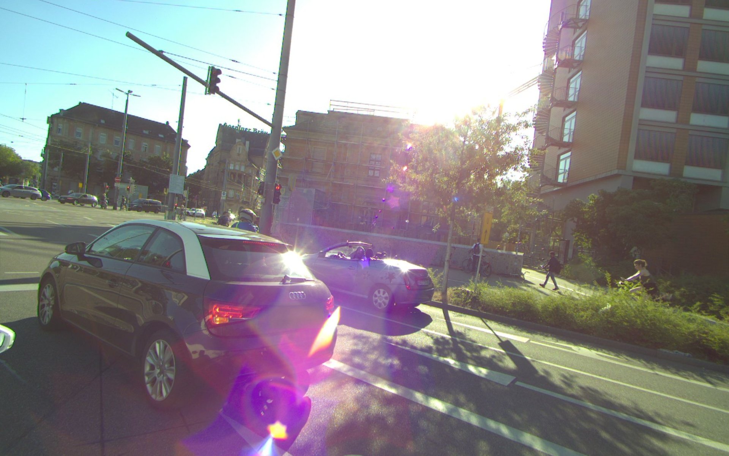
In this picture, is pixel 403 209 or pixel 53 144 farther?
pixel 53 144

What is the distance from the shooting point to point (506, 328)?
331 inches

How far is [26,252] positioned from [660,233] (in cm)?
2911

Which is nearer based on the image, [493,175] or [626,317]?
[626,317]

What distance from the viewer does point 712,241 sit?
23038mm

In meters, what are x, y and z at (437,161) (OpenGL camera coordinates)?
(2.04, 2.09, -10.65)

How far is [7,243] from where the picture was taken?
1091cm

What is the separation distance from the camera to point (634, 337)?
26.7 feet

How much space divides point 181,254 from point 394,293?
5.46 m

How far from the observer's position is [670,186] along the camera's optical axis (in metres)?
22.9

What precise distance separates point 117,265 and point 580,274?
26.6 m

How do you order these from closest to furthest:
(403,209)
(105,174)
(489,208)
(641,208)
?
1. (489,208)
2. (641,208)
3. (403,209)
4. (105,174)

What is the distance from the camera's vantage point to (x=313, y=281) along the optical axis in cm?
370

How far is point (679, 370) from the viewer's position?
22.1ft

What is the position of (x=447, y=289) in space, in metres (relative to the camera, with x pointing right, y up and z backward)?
(2.40, -1.47, -11.12)

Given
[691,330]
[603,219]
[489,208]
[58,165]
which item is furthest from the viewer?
[58,165]

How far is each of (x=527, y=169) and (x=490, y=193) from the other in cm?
105

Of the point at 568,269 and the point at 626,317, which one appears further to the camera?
the point at 568,269

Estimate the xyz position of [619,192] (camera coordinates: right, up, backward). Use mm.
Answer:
(16012, 2806, -23642)

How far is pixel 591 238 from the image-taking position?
25.3m

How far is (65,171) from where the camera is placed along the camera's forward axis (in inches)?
2766

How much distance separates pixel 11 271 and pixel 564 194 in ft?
125

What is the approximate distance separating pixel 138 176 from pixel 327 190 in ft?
186
